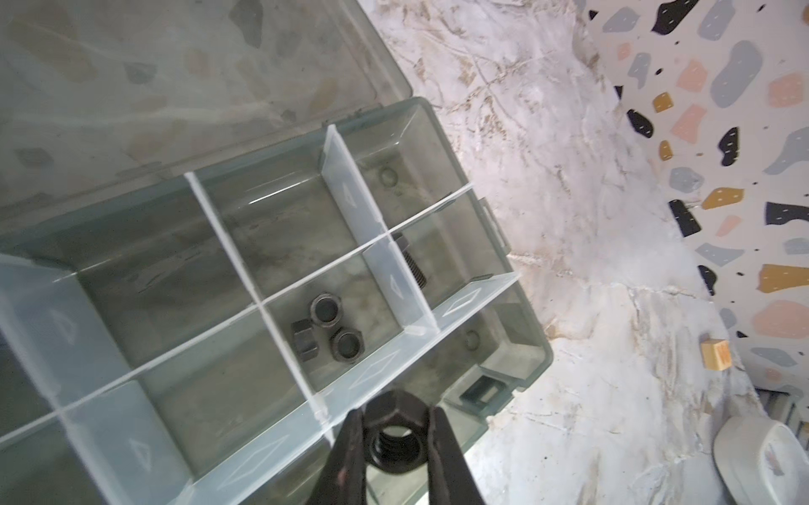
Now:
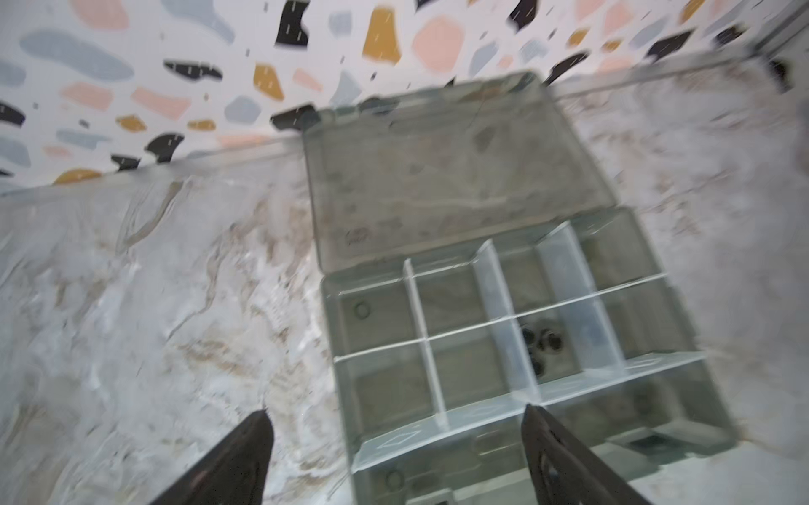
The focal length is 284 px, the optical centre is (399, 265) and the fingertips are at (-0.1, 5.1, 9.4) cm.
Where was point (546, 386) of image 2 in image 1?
[358, 372]
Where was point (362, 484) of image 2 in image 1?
out of view
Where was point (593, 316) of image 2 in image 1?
[394, 258]
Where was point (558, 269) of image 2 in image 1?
[348, 201]
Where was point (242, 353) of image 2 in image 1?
out of view
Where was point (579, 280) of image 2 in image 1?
[368, 213]
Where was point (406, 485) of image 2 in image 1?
out of view
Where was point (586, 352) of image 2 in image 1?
[400, 306]
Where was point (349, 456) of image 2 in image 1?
out of view
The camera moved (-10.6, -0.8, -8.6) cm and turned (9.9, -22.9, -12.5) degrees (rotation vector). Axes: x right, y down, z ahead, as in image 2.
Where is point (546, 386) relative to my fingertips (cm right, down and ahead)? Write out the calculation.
Same point in image 1: (358, 372)
Lens distortion: small
With the camera's turn undone = (358, 372) rotated by (-9.9, 22.9, 12.5) degrees = (444, 434)
Shift in x = 444 - 546 = -102 px
Pixels from centre = 444 - 399 = 45 px
Depth = (focal length * move right - pixels from centre * move ahead) / shift = (284 * (-10.6) - 45 * (-8.6)) / (-102) = (-3010.4 - (-387)) / (-102) = -2623.4 / (-102) = 25.7 cm
Right of the camera ~ 13.4 cm
Down from the camera ~ 10.3 cm
Offset = (right, down, depth) - fingertips = (13.4, 10.3, 25.7) - (-0.1, 5.1, 9.4) = (13.5, 5.2, 16.3) cm
If I closed now, would that point be between the fingertips? no
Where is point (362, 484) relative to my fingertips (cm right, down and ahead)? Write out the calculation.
Same point in image 1: out of view, so can't triangulate
Depth by eye ~ 23.6 cm
Right of the camera ~ -3.1 cm
Down from the camera ~ 17.0 cm
Offset = (right, down, depth) - fingertips = (-3.1, 17.0, 23.6) - (-0.1, 5.1, 9.4) = (-3.0, 11.9, 14.2) cm
If I closed now, would that point be between the fingertips? no
